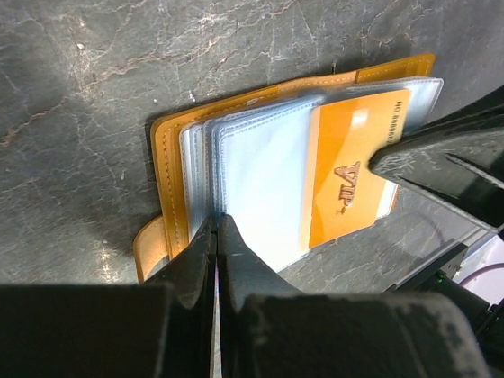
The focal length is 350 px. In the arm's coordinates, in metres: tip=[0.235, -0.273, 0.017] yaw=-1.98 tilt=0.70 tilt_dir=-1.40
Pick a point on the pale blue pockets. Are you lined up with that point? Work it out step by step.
Pale blue pockets: at (256, 173)
Going straight down, the gripper lands at: (202, 213)
Offset right in the picture ~ 0.019 m
Offset up in the picture ~ 0.020 m
Picture right, in the arm's axes = (cos(yaw), sin(yaw)) = (cos(-1.98), sin(-1.98)) = (-0.398, -0.917)
Picture up, in the arm's axes = (-sin(yaw), cos(yaw)) = (0.917, -0.398)
Move = offset right * picture right + offset up * picture up = 0.019 * (-0.398, -0.917) + 0.020 * (0.917, -0.398) = (0.011, -0.025) m
Goal = tip + move = (0.235, -0.273) + (0.011, -0.025) = (0.246, -0.298) m
Length of the move = sqrt(0.011**2 + (-0.025)**2) = 0.027 m
Lined up (within 0.02 m)? 0.027 >= 0.02, so no
